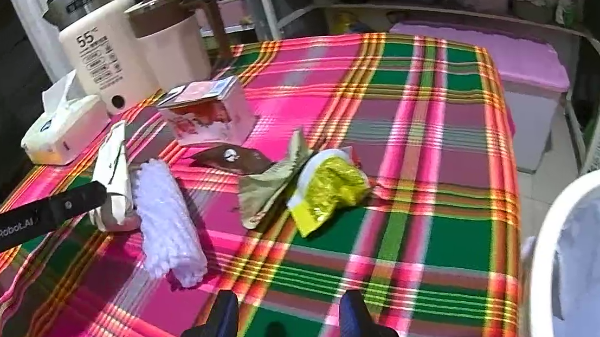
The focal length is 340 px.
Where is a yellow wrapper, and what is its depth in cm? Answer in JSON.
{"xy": [331, 182], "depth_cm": 18.3}
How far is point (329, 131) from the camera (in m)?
0.259
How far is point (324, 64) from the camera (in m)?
0.354
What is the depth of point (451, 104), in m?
0.247
